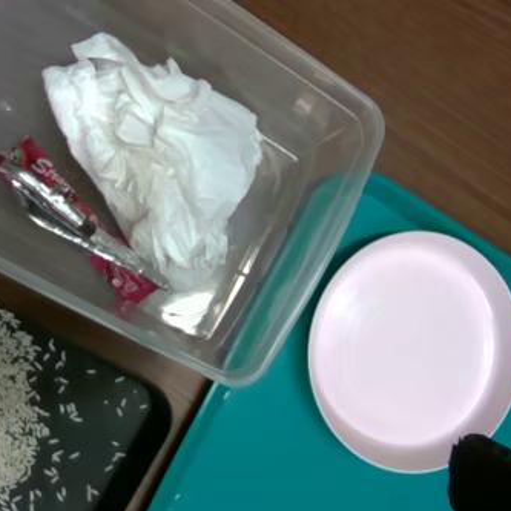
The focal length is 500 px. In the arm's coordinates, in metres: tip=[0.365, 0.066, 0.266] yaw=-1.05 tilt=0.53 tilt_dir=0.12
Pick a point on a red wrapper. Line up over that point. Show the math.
Red wrapper: pixel (132, 286)
Spot straight below the gripper: (140, 349)
Gap right in the picture ≈ 0.000 m
Gap up in the picture ≈ 0.034 m
Picture right, in the arm's axes = (cos(yaw), sin(yaw)) = (cos(-1.05), sin(-1.05)) = (0.498, -0.867)
Picture up, in the arm's axes = (-sin(yaw), cos(yaw)) = (0.867, 0.498)
Move = gap right × picture right + gap up × picture up = 0.000 × (0.498, -0.867) + 0.034 × (0.867, 0.498) = (0.029, 0.017) m
Goal = tip + move = (0.365, 0.066) + (0.029, 0.017) = (0.394, 0.083) m
Distance to move = √(0.029² + 0.017²) = 0.034 m
Lined up before the move (within 0.02 m)? 0.034 ≥ 0.02, so no
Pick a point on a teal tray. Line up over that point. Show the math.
Teal tray: pixel (266, 490)
Spot straight below the gripper: (140, 349)
Gap right in the picture ≈ 0.104 m
Gap up in the picture ≈ -0.120 m
Picture right, in the arm's axes = (cos(yaw), sin(yaw)) = (cos(-1.05), sin(-1.05)) = (0.498, -0.867)
Picture up, in the arm's axes = (-sin(yaw), cos(yaw)) = (0.867, 0.498)
Move = gap right × picture right + gap up × picture up = 0.104 × (0.498, -0.867) + (-0.120) × (0.867, 0.498) = (-0.052, -0.150) m
Goal = tip + move = (0.365, 0.066) + (-0.052, -0.150) = (0.313, -0.084) m
Distance to move = √((-0.052)² + (-0.150)²) = 0.159 m
Lined up before the move (within 0.02 m)? 0.159 ≥ 0.02, so no
